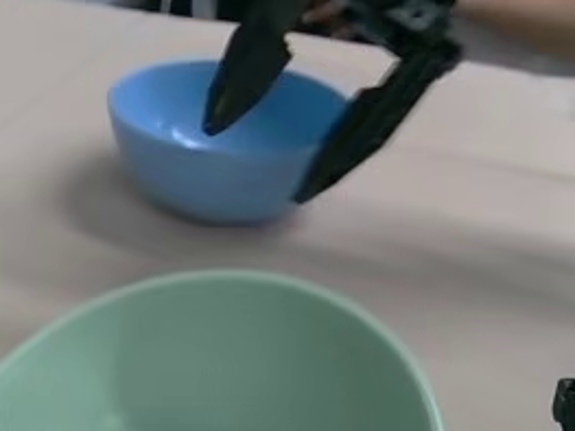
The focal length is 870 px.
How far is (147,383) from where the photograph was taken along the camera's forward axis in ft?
0.831

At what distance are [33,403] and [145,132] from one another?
224mm

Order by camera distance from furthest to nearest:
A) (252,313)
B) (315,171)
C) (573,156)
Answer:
(573,156) → (315,171) → (252,313)

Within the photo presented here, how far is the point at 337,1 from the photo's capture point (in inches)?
13.76

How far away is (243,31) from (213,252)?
0.368ft

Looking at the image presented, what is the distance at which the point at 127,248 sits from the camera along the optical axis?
428mm

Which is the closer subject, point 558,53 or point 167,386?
point 167,386

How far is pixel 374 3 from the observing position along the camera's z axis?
1.116 ft

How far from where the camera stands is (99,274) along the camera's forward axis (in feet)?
1.325

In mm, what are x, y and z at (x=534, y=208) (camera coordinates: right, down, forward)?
(139, -2, 511)

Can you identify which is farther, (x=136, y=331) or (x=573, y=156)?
(x=573, y=156)

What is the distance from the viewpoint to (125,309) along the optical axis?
250mm

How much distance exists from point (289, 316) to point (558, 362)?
0.595 ft

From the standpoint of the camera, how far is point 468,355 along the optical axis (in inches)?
14.84

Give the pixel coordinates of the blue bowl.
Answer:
(213, 141)

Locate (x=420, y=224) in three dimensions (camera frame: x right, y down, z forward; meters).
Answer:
(0.071, 0.006, 0.480)

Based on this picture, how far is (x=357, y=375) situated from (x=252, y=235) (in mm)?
226

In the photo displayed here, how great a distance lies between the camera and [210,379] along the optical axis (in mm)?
253
